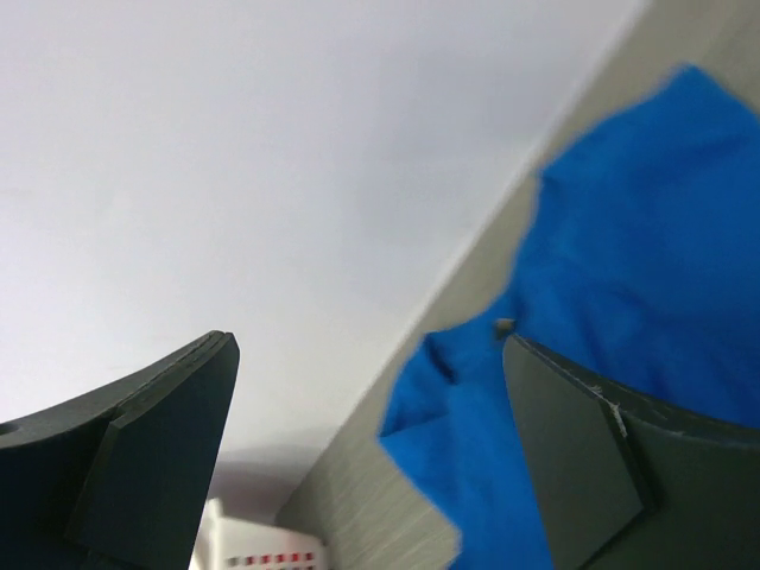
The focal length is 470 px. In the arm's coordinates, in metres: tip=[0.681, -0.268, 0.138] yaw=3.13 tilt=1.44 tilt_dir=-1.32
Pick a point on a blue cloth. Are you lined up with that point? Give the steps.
Blue cloth: at (634, 279)
Spot straight below the gripper: (597, 376)
Gap right in the picture ≈ 0.029 m
Gap up in the picture ≈ 0.032 m
Picture right, in the arm's axes = (cos(yaw), sin(yaw)) = (cos(3.13), sin(3.13)) = (-1.000, 0.012)
Picture up, in the arm's axes = (-sin(yaw), cos(yaw)) = (-0.012, -1.000)
Move = gap right · picture right + gap up · picture up = 0.029 · (-1.000, 0.012) + 0.032 · (-0.012, -1.000) = (-0.029, -0.032) m
Target = tip + move = (0.681, -0.268) + (-0.029, -0.032) = (0.652, -0.300) m
Length of the move = √((-0.029)² + (-0.032)²) = 0.043 m
Lined up (within 0.02 m)? 0.043 ≥ 0.02, so no
